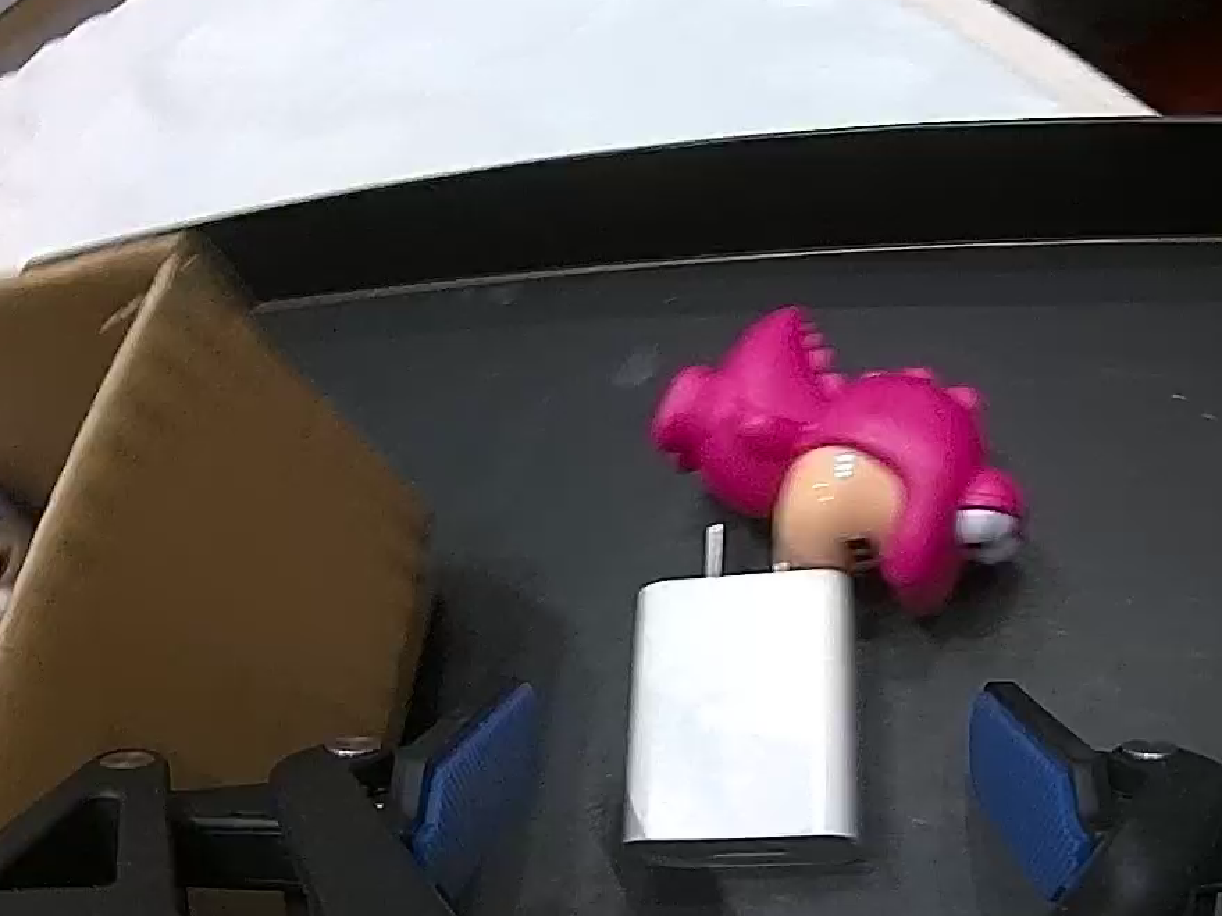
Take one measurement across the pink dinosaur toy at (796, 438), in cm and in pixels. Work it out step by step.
Actual size ≈ 7.0 cm
Edges: (671, 381), (1019, 539)
Size in pixels = √((1019 − 671)² + (539 − 381)²) = 382 px
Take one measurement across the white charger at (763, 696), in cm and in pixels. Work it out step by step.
Actual size ≈ 3.7 cm
Edges: (631, 696), (852, 696)
Size in pixels = 852 − 631 = 221 px
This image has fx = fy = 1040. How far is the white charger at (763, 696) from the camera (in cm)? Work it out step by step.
Depth = focal length × actual size / size in pixels = 1040 × 3.7 / 221 = 17.4 cm
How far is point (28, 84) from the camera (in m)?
0.51
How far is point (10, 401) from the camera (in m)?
0.17
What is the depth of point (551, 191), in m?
0.24
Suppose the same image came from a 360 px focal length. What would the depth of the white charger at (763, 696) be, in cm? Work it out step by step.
Depth = focal length × actual size / size in pixels = 360 × 3.7 / 221 = 6.0 cm
